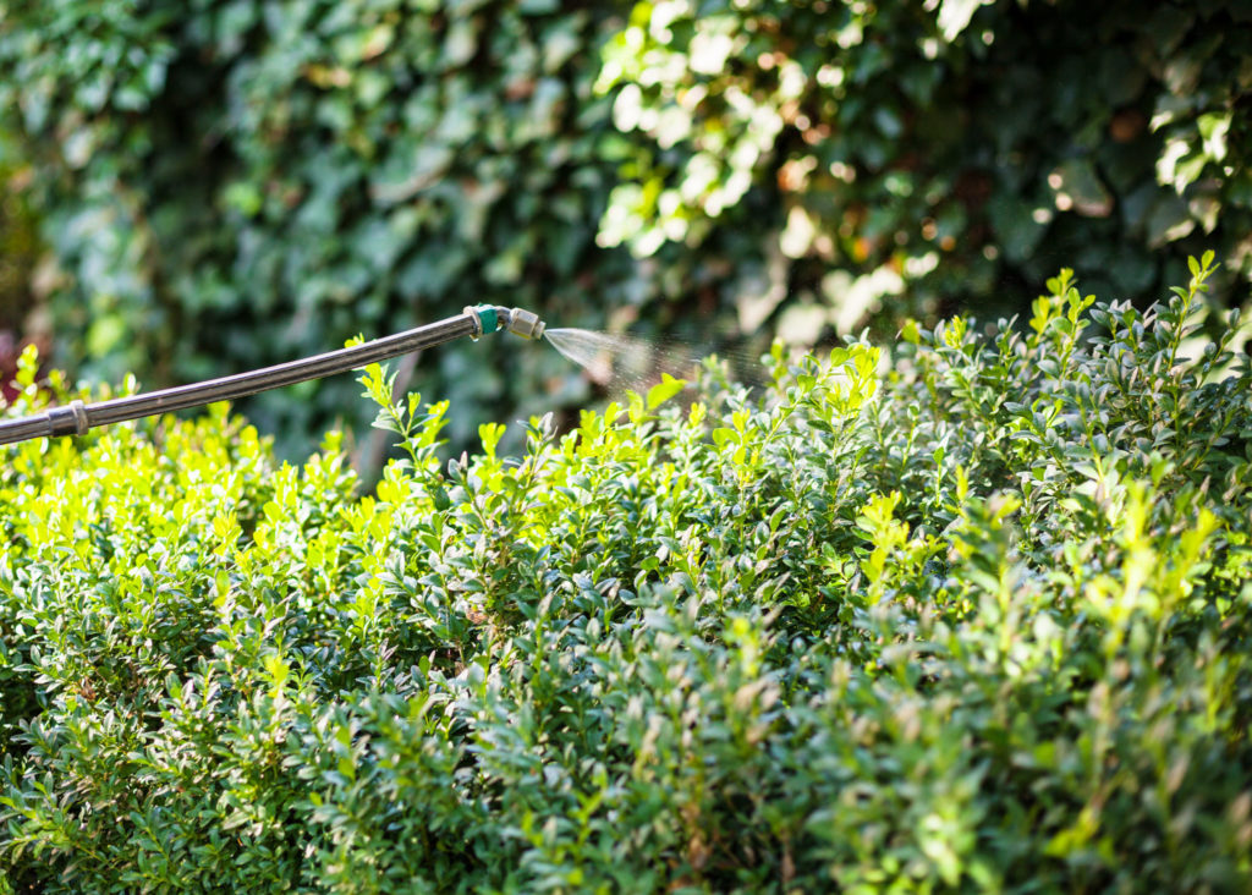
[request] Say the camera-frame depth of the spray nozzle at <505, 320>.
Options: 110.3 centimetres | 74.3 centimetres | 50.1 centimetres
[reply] 110.3 centimetres
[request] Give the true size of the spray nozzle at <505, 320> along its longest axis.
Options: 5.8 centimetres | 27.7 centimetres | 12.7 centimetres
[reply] 5.8 centimetres
